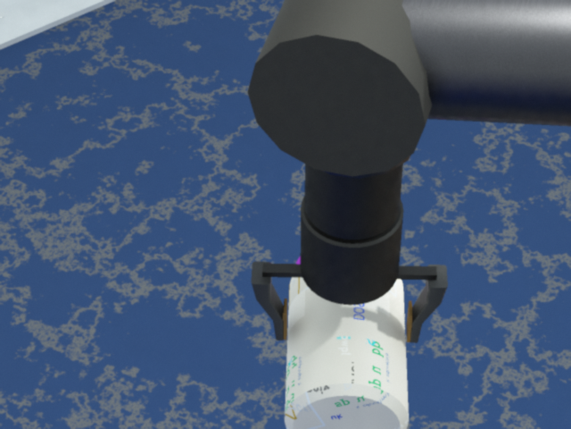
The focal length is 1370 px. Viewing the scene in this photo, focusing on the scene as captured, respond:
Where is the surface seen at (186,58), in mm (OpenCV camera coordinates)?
(-191, -302, 2665)

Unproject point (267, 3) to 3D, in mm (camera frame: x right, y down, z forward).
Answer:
(-37, -427, 2783)

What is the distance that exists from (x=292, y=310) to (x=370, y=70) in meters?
0.315

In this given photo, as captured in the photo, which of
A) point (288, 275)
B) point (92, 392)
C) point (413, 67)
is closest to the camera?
point (413, 67)

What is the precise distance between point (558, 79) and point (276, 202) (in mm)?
1651

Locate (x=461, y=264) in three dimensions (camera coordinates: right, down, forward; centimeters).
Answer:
(29.3, 8.4, 228.4)

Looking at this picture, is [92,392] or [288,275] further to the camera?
[92,392]

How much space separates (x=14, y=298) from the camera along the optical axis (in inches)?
88.48

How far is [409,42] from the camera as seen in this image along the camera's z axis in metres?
0.766

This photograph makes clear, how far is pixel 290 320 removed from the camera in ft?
3.369

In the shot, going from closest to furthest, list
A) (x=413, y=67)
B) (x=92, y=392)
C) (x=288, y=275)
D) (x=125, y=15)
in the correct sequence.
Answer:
(x=413, y=67) < (x=288, y=275) < (x=92, y=392) < (x=125, y=15)

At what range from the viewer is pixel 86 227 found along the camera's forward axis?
2355mm

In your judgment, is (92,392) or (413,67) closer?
(413,67)

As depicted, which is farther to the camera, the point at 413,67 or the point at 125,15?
the point at 125,15

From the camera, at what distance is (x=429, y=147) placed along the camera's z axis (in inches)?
97.75

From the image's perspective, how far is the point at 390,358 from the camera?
978 millimetres

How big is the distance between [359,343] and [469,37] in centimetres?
28.9

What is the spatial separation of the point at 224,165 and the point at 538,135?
57.4 centimetres

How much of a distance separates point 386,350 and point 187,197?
1449mm

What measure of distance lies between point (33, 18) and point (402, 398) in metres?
1.936

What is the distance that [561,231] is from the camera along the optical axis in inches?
91.87

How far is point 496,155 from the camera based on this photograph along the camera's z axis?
2.466 metres

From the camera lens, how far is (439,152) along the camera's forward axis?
8.113 ft
